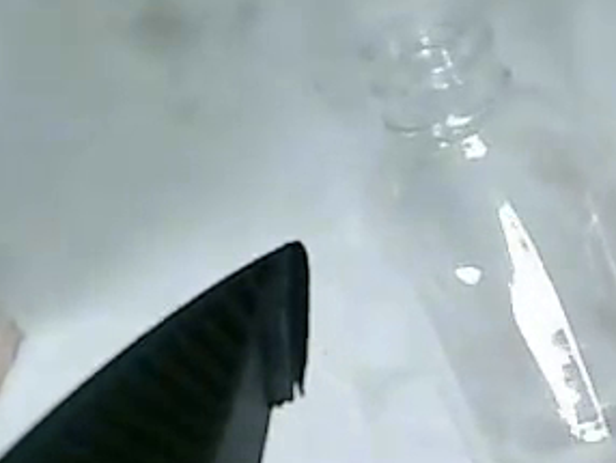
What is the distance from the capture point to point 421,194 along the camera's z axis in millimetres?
180

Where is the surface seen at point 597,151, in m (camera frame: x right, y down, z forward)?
(0.054, -0.015, 0.176)

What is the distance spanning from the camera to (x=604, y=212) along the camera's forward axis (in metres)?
0.181

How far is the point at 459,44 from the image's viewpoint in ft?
0.548

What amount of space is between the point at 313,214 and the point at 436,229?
0.077ft

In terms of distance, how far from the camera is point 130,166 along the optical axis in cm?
18.1

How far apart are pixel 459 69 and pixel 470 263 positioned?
0.039 meters

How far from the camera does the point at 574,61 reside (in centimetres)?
16.8

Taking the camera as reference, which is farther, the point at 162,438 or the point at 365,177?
the point at 365,177

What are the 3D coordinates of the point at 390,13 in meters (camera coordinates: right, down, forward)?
(0.014, -0.038, 0.165)

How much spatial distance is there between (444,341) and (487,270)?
0.019 m

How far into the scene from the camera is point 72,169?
0.181m

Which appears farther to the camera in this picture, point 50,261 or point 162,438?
point 50,261

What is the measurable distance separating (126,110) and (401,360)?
0.074 meters

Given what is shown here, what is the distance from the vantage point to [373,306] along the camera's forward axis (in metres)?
0.193

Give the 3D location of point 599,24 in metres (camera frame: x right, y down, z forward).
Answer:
(0.051, -0.036, 0.165)

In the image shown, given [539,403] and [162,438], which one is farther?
[539,403]

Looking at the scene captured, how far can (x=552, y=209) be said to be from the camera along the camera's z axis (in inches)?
7.12

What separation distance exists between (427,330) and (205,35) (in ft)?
0.239

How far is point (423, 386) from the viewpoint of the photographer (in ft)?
0.660

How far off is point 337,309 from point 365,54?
5.3 cm
